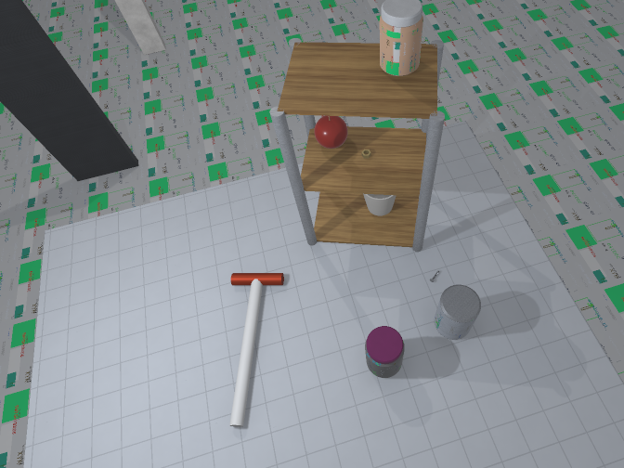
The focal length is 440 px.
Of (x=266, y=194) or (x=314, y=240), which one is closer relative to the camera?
(x=314, y=240)

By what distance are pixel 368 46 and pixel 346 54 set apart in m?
0.04

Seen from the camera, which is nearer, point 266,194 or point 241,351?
point 241,351

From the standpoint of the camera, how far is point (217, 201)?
110.4 cm

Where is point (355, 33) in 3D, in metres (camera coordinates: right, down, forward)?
(0.241, -1.114, 2.409)

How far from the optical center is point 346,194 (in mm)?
1056

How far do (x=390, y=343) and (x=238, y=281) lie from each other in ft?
1.21

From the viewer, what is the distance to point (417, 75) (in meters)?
0.67

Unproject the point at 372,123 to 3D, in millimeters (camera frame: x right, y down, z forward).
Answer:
(289, -523, 2046)

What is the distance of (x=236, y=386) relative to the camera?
84.1cm

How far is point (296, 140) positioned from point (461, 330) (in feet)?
4.74

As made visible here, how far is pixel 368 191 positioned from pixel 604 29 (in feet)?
7.37

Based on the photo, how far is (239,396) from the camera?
2.718ft

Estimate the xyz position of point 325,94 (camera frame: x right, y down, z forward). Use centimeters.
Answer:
(2.1, -21.7, 67.6)

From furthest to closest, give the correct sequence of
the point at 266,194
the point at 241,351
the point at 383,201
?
the point at 266,194
the point at 383,201
the point at 241,351

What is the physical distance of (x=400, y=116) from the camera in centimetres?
63.6

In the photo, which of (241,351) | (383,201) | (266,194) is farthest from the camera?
(266,194)

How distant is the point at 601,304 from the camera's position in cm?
146.5

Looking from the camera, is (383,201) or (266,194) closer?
(383,201)

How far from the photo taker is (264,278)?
94.7 cm

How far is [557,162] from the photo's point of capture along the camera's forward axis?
5.898ft

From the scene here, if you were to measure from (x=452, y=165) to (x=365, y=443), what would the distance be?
67.1cm

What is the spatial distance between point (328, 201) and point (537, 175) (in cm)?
118.5
